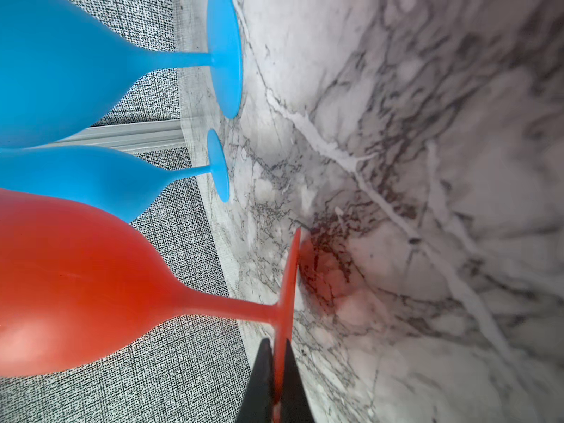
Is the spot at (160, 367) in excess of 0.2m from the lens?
yep

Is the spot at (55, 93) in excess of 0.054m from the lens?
yep

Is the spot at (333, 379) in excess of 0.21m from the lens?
nope

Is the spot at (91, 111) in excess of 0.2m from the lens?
nope

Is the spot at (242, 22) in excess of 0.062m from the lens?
yep

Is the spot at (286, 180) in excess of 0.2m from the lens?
nope

